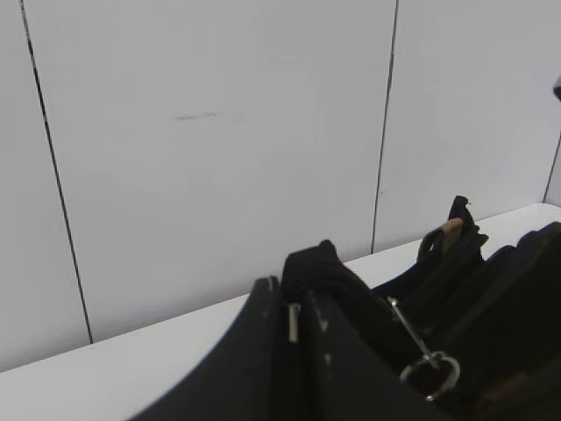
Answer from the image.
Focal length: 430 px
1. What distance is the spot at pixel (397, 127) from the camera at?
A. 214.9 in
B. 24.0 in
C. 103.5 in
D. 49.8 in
B.
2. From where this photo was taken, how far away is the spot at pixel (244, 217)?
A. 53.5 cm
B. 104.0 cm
A.
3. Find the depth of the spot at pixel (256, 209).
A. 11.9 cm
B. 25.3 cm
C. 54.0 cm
C.
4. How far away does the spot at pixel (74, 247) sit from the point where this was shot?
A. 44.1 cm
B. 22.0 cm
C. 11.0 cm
A.
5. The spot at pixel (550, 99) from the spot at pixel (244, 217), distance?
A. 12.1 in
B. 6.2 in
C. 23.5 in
C.
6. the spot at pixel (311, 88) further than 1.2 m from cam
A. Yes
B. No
B.
